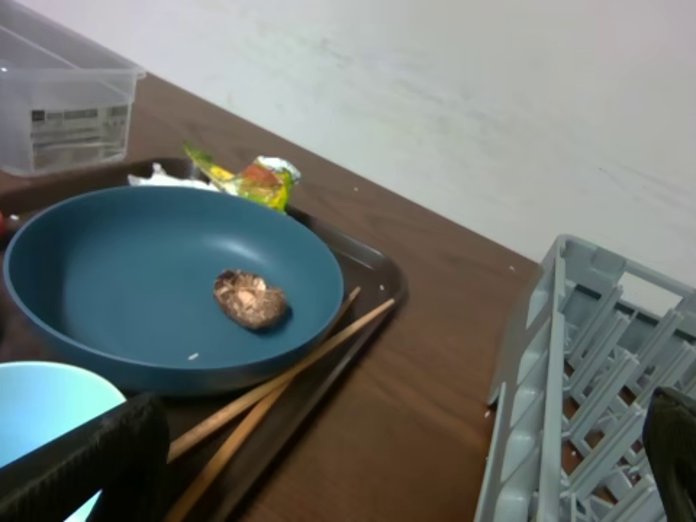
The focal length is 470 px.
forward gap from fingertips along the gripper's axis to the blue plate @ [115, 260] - 239 millimetres.
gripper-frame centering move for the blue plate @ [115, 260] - Left: 215 millimetres, down: 72 millimetres.
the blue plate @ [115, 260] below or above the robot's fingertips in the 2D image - Above.
